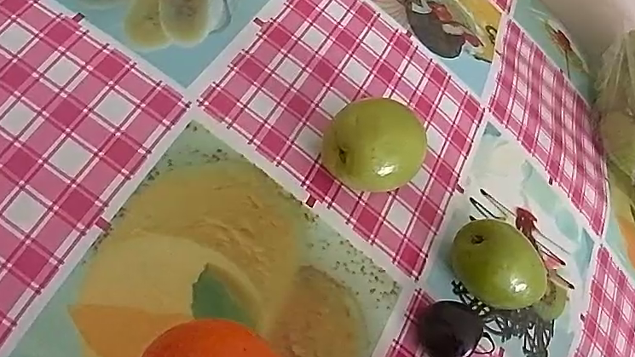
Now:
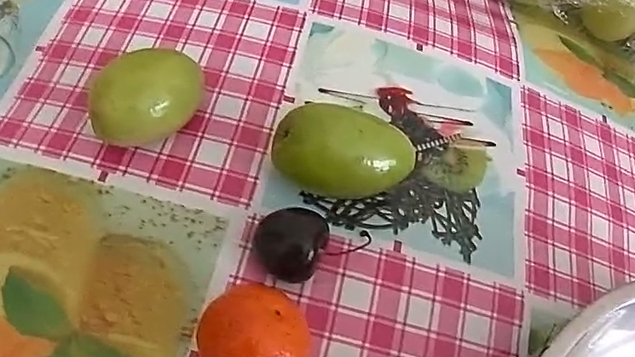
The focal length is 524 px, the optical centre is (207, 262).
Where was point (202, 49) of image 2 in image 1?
[406, 105]
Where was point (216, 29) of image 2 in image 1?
[418, 89]
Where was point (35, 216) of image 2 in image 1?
[240, 218]
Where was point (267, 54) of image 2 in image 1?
[452, 137]
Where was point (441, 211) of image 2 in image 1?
[531, 332]
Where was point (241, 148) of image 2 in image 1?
[421, 222]
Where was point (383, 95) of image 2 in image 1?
[519, 214]
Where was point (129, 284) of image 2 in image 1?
[317, 322]
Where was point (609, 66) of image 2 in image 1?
out of view
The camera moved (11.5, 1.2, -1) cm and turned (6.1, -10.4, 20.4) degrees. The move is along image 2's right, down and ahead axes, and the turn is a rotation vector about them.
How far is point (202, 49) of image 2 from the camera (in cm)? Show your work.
Match in image 1: (406, 105)
Lens distortion: too large to triangulate
Estimated depth ≈ 24.1 cm
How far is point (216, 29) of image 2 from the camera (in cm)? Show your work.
Match in image 1: (418, 89)
Lens distortion: too large to triangulate
Estimated depth ≈ 24.7 cm
